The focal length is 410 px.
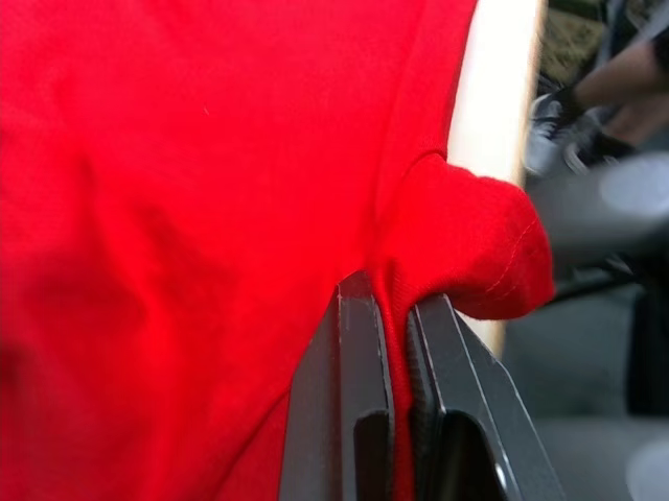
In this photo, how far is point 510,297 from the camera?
8.3cm

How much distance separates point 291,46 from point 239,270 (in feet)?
0.336

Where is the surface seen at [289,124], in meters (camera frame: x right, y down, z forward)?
(-0.016, -0.044, 0.146)

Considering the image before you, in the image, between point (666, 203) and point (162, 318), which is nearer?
point (162, 318)

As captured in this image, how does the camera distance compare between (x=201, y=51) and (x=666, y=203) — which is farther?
(x=666, y=203)

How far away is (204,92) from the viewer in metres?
0.151

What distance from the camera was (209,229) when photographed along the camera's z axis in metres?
0.119

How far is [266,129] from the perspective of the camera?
0.144 metres

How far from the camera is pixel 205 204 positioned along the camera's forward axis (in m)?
0.124

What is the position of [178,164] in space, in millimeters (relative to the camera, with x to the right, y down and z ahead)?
(-50, -27, 132)

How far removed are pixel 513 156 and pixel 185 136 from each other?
0.418ft

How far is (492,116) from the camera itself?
0.589 feet

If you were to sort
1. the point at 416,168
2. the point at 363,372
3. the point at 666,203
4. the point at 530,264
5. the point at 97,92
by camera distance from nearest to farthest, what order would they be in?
the point at 363,372, the point at 530,264, the point at 416,168, the point at 97,92, the point at 666,203

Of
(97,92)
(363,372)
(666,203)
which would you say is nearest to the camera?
(363,372)

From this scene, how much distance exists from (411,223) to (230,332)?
0.175 feet

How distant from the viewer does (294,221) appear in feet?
0.403

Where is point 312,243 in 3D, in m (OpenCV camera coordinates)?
(-0.006, -0.002, 0.118)

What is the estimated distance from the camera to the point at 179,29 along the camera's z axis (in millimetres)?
169

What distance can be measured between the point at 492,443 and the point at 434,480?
0.041 feet

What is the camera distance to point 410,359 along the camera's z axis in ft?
0.219

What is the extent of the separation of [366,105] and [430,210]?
7.9 cm

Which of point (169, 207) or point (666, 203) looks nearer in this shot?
point (169, 207)
